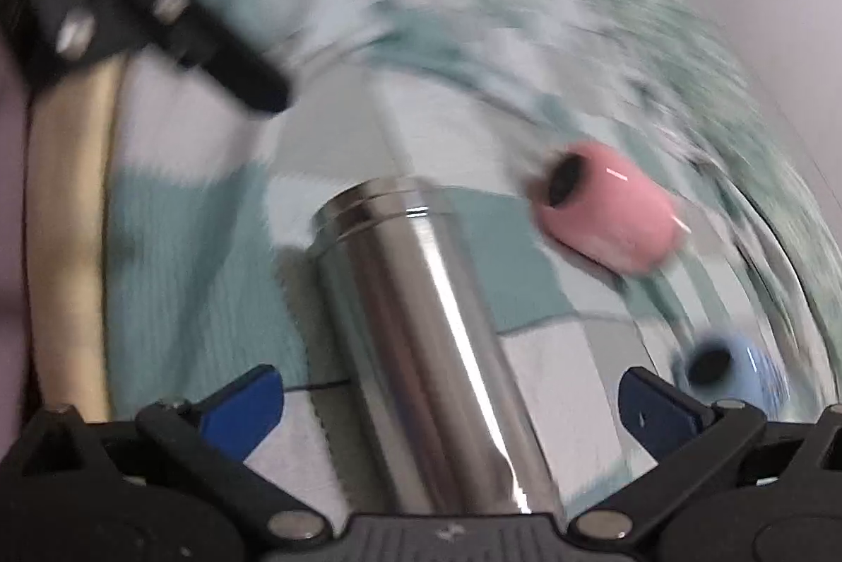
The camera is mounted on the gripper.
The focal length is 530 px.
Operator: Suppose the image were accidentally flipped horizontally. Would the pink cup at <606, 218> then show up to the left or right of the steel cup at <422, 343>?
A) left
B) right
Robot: A
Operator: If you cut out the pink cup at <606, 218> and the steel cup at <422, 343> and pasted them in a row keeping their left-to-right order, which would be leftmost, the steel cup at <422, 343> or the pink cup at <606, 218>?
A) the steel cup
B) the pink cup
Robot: A
